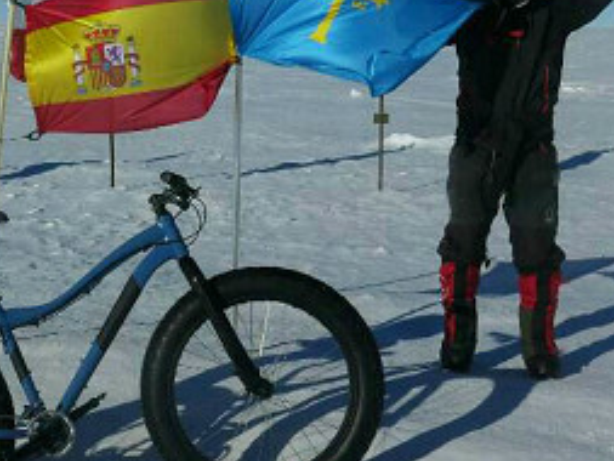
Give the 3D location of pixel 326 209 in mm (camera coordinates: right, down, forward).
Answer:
(208, -242, 11307)

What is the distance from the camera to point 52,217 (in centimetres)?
1011

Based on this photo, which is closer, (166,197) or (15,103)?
(166,197)

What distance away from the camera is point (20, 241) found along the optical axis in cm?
885

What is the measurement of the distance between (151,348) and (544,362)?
8.45 ft

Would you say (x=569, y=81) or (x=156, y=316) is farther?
(x=569, y=81)

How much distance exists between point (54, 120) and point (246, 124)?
648 inches

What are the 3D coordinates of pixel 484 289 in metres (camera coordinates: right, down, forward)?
(1.29, 0.44, 7.40)

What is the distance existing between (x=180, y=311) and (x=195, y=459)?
531 millimetres

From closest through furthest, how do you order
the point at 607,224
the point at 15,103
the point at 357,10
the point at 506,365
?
1. the point at 357,10
2. the point at 506,365
3. the point at 607,224
4. the point at 15,103

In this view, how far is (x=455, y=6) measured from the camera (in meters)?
4.51

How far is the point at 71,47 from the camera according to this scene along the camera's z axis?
4801 mm

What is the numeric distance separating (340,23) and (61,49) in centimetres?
145

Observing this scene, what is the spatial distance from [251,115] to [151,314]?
55.9 ft

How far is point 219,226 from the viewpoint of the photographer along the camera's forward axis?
10.00m

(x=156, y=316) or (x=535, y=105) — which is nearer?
(x=535, y=105)

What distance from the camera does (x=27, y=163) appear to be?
14177mm

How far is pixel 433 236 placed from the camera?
10017 millimetres

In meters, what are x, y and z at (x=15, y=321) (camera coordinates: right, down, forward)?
(-1.00, 0.32, 3.20)

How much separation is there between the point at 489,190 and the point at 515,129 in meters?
0.33

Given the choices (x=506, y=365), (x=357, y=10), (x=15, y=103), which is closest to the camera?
(x=357, y=10)

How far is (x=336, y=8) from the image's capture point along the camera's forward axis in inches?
177

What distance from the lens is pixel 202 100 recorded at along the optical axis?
491 cm
